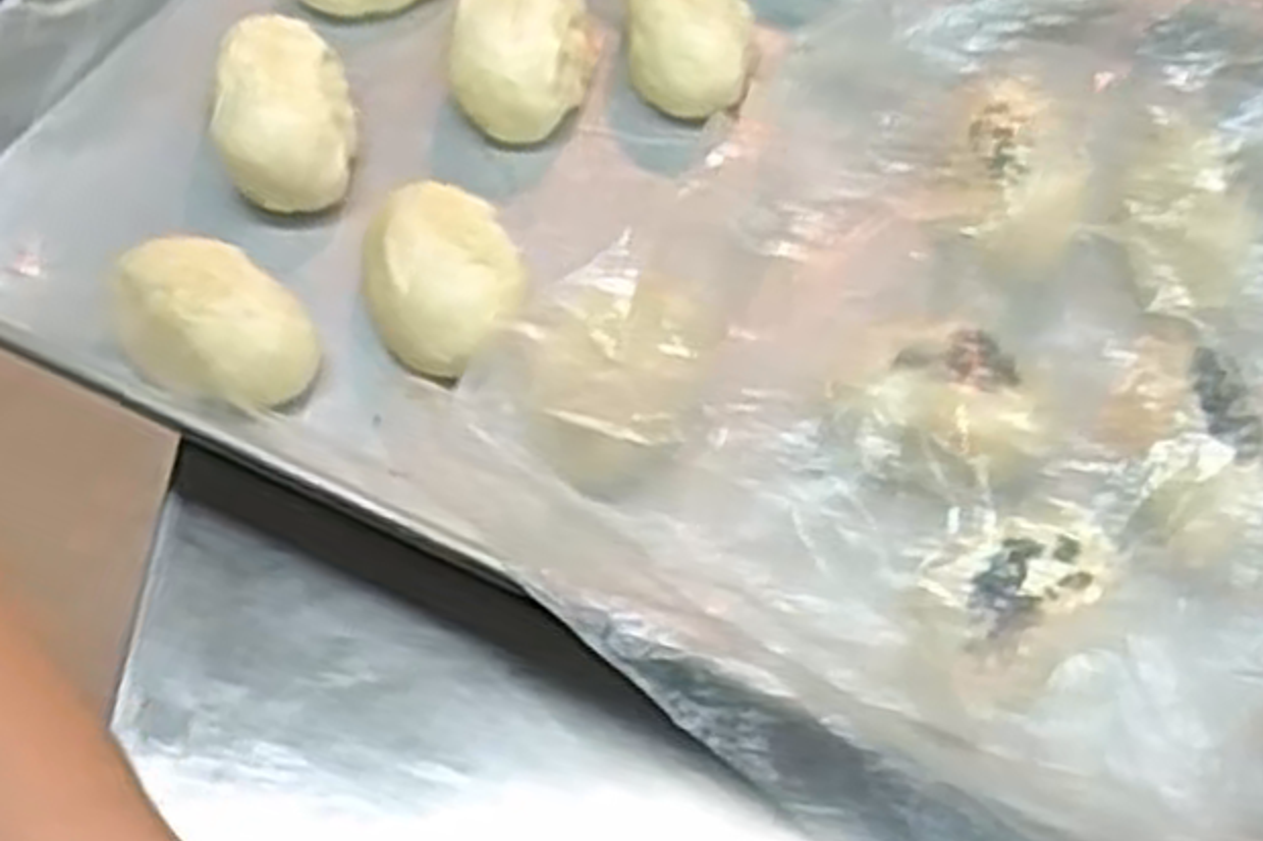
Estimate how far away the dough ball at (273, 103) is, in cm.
64.1
